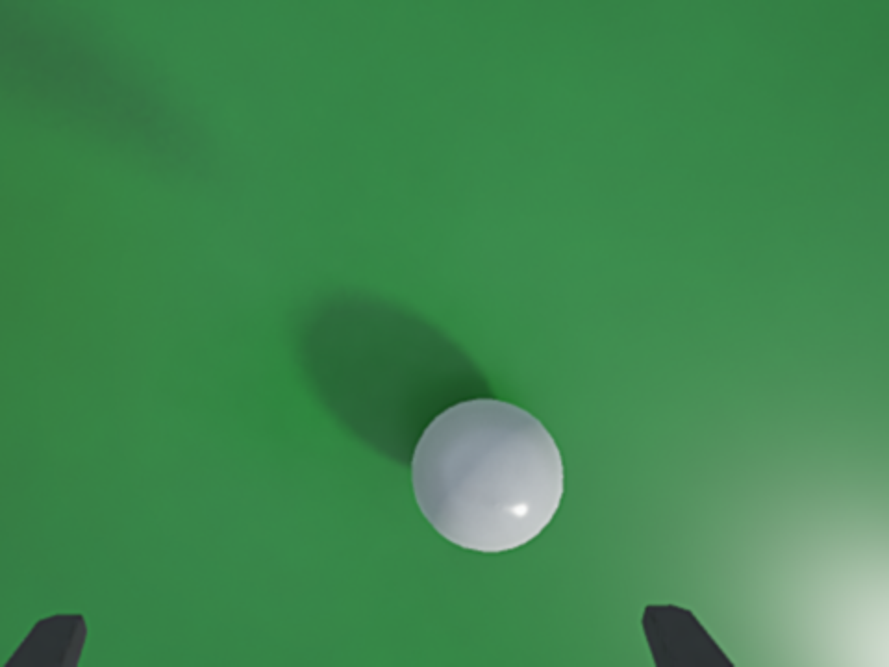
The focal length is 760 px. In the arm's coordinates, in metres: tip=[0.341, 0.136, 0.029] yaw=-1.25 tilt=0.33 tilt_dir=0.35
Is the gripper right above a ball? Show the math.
Ball: at (488, 475)
Spot straight below the gripper: (365, 445)
Error right in the image ≈ 0.024 m
Error up in the image ≈ 0.006 m (measured parallel to the ground, though from here the point appears below the landing spot)
Image right, in the arm's axes = (cos(yaw), sin(yaw)) = (cos(-1.25), sin(-1.25)) = (0.315, -0.949)
Image up, in the arm's axes = (-sin(yaw), cos(yaw)) = (0.949, 0.315)
Move = error right * image right + error up * image up = 0.024 * (0.315, -0.949) + 0.006 * (0.949, 0.315) = (0.013, -0.021) m
Target = tip + move = (0.341, 0.136) + (0.013, -0.021) = (0.354, 0.115) m
Distance to move = sqrt(0.013^2 + (-0.021)^2) = 0.025 m
Lined up (within 0.02 m)? 0.025 >= 0.02, so no
